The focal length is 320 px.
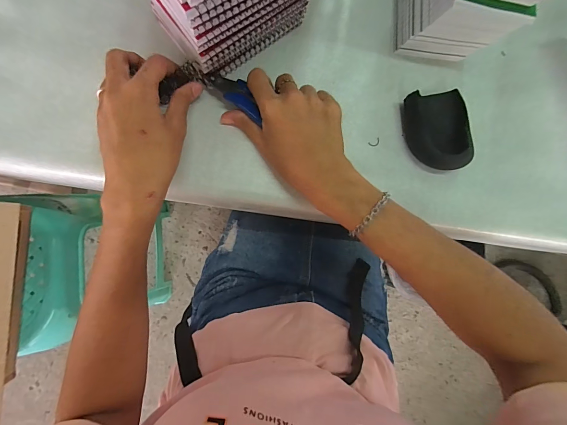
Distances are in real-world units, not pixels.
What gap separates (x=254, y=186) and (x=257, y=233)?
21.3 cm

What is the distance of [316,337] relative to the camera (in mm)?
374

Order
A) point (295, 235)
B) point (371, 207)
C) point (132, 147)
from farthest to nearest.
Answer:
point (295, 235) > point (371, 207) > point (132, 147)

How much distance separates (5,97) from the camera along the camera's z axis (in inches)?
12.20

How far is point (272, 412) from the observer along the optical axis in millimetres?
247

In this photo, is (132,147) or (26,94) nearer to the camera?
(132,147)

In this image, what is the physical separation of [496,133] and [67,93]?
0.468 meters

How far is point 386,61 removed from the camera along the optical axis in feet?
1.181

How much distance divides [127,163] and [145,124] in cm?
3.6

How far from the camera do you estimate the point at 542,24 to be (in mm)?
384

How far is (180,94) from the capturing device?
0.303 m

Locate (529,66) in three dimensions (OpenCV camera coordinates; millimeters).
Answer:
(296, -175, 379)

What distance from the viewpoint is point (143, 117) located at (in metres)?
0.259

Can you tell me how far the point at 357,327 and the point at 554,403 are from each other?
22.6 cm

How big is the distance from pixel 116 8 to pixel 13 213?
242 mm

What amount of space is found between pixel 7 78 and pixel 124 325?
0.872 ft

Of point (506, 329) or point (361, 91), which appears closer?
point (506, 329)

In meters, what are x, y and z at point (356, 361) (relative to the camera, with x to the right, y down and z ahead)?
(0.085, 0.174, 0.374)

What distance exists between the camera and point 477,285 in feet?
0.829

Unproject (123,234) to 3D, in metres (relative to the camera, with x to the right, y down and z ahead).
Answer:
(-0.127, 0.018, 0.255)

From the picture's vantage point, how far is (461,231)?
1.201 feet

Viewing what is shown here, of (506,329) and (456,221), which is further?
(456,221)

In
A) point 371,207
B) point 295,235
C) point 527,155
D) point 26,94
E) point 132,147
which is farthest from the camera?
point 295,235
